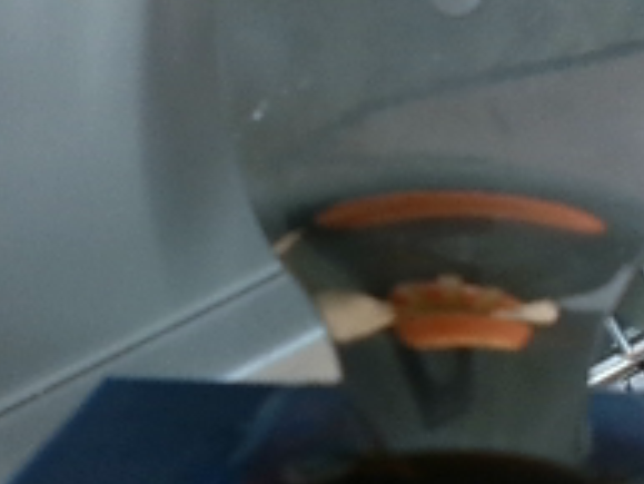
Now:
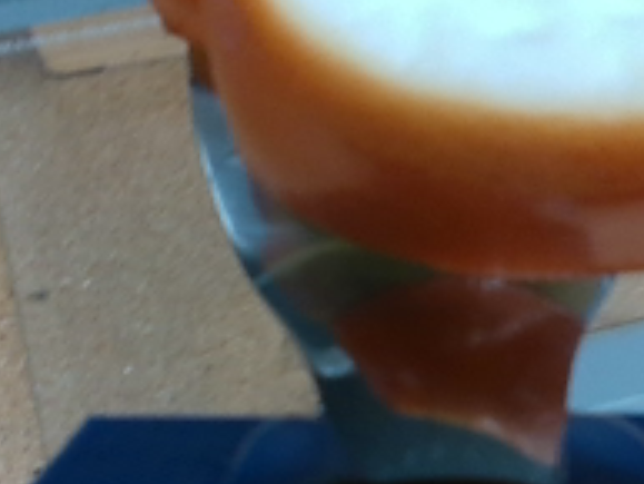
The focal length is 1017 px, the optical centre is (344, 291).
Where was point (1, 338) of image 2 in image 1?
out of view
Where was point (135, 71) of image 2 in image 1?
out of view
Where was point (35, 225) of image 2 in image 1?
out of view
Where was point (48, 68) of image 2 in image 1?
out of view
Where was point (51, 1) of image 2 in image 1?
out of view
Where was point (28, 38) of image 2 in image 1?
out of view
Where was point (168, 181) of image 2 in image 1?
out of view
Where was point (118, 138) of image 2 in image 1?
out of view
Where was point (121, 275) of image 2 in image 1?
out of view
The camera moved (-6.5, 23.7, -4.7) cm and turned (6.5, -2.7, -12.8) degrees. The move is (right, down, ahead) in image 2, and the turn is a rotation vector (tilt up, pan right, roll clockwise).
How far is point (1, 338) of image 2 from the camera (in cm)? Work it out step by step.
Same point in image 1: out of view, so can't triangulate
Depth by eye ~ 34.1 cm
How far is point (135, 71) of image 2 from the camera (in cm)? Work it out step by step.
Same point in image 1: out of view, so can't triangulate
Depth by eye ~ 37.3 cm
